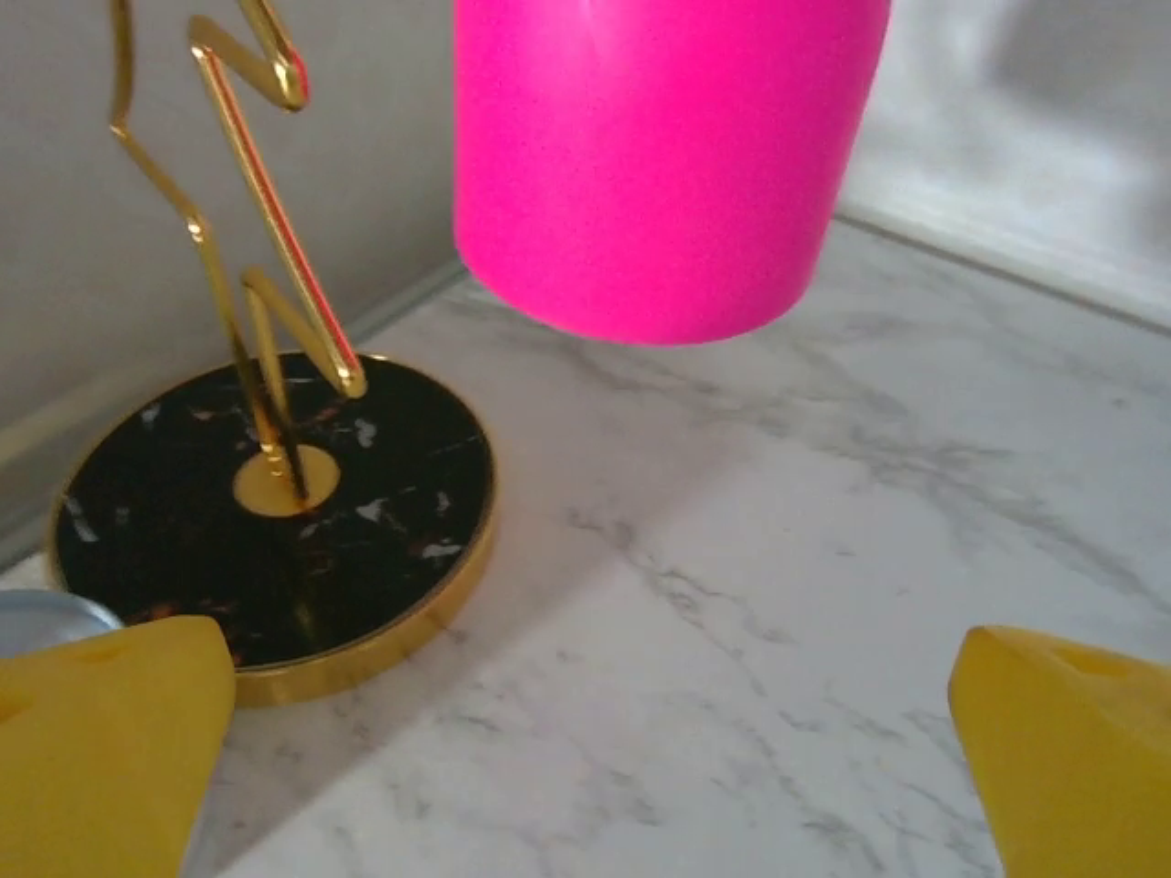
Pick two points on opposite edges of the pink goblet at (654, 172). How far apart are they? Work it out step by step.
True size ≈ 8.0 cm
Endpoints: (454, 172), (842, 172)
Apparent size = 842 - 454 = 388 px
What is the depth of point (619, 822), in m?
0.21
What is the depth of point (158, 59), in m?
0.28
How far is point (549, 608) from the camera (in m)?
0.26
